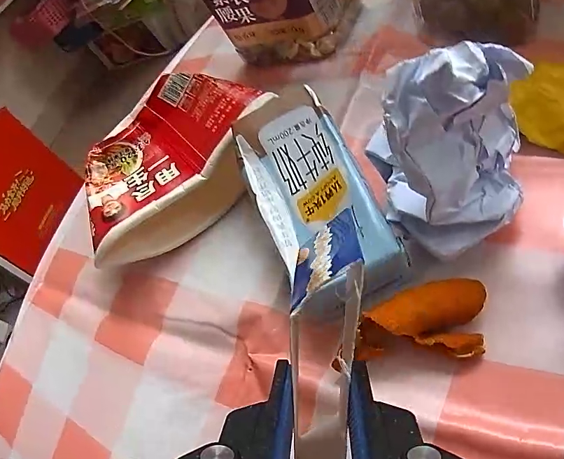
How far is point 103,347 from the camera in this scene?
0.261m

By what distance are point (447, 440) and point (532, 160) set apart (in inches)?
5.75

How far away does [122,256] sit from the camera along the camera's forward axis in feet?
0.829

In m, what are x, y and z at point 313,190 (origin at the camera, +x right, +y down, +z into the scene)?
(0.015, -0.019, 0.209)

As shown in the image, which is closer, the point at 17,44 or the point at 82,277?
the point at 82,277

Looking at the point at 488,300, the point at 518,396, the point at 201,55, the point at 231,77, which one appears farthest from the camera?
the point at 201,55

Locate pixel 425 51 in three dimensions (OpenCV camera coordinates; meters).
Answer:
(0.097, -0.127, 0.273)

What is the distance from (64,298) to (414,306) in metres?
0.269

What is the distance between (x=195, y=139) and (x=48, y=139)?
121.2 cm

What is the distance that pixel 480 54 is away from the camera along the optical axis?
130 mm

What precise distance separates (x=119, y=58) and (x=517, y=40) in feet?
4.165

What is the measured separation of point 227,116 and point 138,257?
0.101 m

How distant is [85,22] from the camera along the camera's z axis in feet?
3.387

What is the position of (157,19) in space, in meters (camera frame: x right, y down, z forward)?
(-0.352, -0.580, 1.057)

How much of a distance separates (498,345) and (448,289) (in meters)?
0.033

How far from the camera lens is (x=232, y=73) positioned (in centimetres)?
36.5

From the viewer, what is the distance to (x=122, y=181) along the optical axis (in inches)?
10.70

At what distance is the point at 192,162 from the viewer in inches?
10.20

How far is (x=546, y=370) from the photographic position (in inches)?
5.70

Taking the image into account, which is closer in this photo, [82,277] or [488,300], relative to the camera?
[488,300]

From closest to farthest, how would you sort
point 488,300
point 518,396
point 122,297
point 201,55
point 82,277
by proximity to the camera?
point 518,396 → point 488,300 → point 122,297 → point 82,277 → point 201,55

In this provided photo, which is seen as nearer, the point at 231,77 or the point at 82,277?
the point at 82,277

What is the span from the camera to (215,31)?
44.0 centimetres
